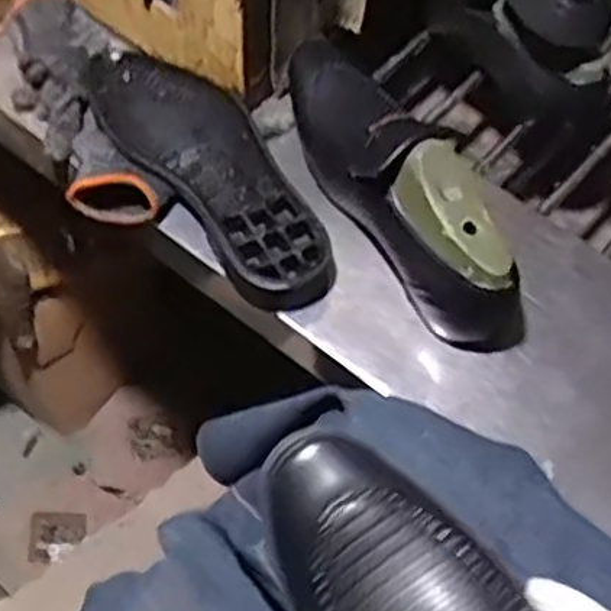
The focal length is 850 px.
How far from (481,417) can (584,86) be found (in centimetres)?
30.8

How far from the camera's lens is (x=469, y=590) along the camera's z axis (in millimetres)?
319

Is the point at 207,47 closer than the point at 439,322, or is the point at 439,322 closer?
the point at 439,322

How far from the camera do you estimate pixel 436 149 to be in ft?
1.975

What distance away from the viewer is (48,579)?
2.951 ft

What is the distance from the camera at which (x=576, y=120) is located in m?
0.784

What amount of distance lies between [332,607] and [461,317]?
327 mm

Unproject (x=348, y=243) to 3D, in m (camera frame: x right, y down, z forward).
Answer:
(0.032, -0.043, 0.669)

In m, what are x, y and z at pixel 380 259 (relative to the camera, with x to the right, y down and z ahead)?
(0.056, -0.030, 0.659)

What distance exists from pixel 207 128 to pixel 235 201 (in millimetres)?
77

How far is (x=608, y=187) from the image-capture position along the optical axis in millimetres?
940

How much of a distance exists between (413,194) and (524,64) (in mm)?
241

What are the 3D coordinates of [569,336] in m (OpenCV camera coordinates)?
(0.196, 0.026, 0.642)

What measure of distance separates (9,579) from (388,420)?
35.46 inches

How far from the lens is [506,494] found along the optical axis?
0.429 metres

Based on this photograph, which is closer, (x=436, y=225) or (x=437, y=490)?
(x=437, y=490)

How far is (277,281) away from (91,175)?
0.553 feet

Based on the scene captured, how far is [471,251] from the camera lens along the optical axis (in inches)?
22.56

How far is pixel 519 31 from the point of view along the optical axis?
0.755 m

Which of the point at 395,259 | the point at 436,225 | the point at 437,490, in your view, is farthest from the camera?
the point at 395,259

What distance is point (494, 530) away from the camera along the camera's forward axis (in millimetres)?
419

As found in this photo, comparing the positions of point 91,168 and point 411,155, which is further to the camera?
point 91,168

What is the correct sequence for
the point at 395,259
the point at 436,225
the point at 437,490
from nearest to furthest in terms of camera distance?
the point at 437,490 < the point at 436,225 < the point at 395,259
